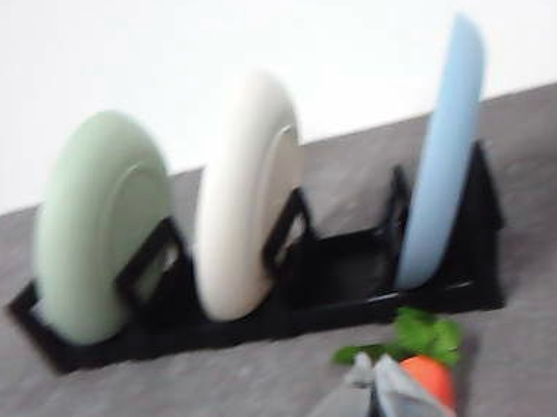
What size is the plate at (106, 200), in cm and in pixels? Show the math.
Real size ≈ 17.3 cm
Edges: (54, 328), (139, 126)
Size in pixels = √((139 - 54)² + (328 - 126)²) = 219 px
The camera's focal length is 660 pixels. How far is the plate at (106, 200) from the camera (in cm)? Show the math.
Distance = focal length × real size / size in pixels = 660 × 17.3 / 219 = 52.1 cm
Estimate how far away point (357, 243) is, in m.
0.583
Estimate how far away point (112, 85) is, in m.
0.863
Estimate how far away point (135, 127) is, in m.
0.529
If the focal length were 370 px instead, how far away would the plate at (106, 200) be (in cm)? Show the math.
Distance = focal length × real size / size in pixels = 370 × 17.3 / 219 = 29.2 cm
